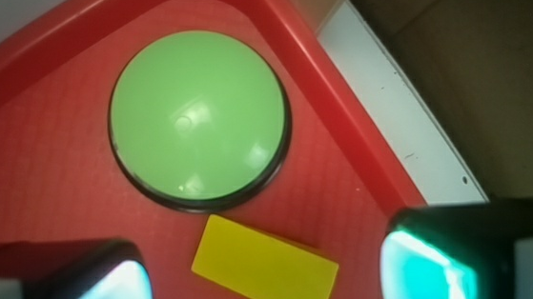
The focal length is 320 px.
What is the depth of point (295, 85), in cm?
16.4
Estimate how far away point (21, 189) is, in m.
0.139
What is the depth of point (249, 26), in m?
0.161
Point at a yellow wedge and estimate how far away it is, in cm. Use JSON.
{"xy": [264, 269], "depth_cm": 13.9}
